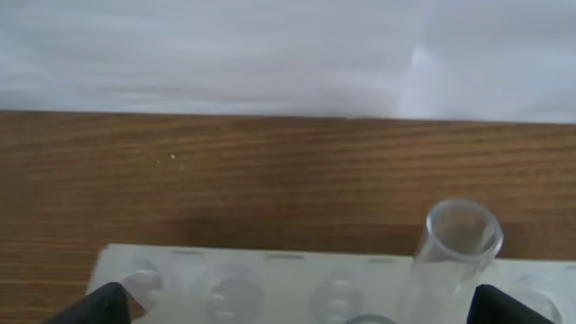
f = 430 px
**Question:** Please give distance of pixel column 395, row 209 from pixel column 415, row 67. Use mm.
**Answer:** 88 millimeters

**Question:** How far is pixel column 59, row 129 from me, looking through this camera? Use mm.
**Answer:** 299 millimeters

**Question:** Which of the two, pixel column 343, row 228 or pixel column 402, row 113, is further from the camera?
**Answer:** Pixel column 402, row 113

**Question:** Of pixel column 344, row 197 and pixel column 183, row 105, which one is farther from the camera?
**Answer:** Pixel column 183, row 105

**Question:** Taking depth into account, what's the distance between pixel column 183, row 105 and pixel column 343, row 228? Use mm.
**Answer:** 142 millimeters

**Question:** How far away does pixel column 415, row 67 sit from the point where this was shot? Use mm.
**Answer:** 259 millimeters

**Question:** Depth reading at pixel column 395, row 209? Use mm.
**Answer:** 249 millimeters

